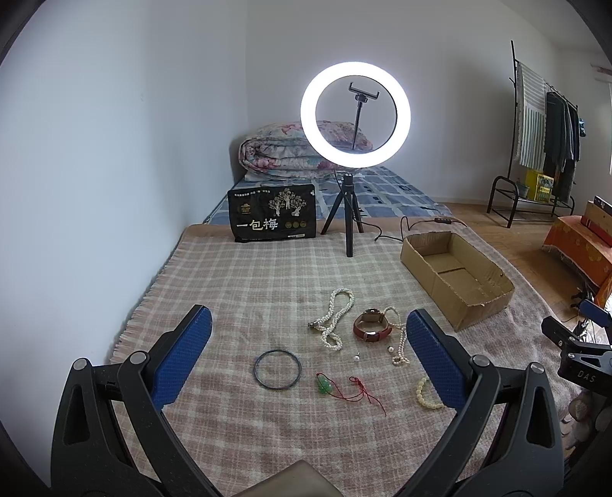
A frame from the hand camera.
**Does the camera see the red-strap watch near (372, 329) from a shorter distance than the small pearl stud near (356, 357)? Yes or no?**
no

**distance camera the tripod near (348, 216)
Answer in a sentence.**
The depth is 585 mm.

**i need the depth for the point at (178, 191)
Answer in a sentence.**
It's roughly 634 mm from the lens.

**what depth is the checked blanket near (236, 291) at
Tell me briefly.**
Roughly 463 mm.

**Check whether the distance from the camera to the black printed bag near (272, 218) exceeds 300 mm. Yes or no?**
yes

